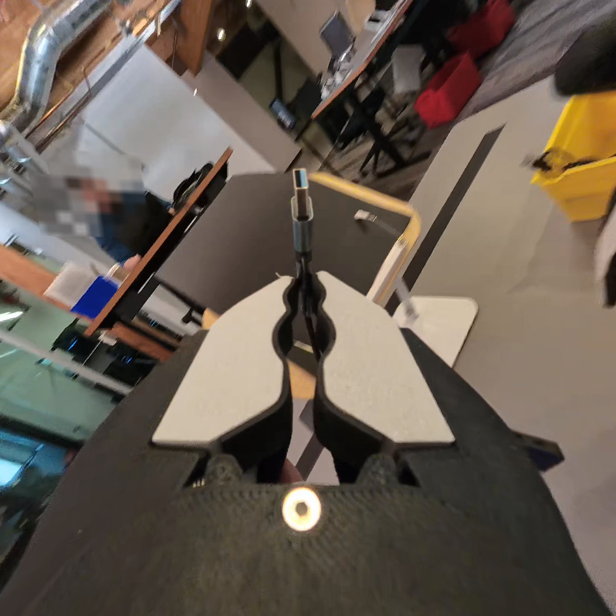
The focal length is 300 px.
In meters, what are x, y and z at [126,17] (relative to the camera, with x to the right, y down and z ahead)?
(-1.997, -3.206, 3.202)

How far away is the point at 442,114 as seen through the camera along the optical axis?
8.112 feet

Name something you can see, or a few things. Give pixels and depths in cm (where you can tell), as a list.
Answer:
- dark USB cable (308, 315)
- yellow bin (588, 160)
- metal USB plug (301, 207): 11.6 cm

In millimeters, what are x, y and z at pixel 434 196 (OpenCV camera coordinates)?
(325, -287, 766)

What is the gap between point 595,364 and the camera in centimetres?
34.1

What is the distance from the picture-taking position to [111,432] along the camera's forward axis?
65mm

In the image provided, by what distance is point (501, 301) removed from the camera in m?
0.47

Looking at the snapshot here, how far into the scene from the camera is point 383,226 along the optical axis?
0.47m

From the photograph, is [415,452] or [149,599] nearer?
[149,599]

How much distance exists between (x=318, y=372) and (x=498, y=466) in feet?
0.14

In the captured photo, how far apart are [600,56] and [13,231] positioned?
4331 millimetres

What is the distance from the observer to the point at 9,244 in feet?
9.94

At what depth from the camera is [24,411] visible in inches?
183.12

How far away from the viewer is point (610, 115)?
0.47m

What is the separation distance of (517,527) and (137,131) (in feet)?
16.84

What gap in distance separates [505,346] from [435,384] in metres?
0.43
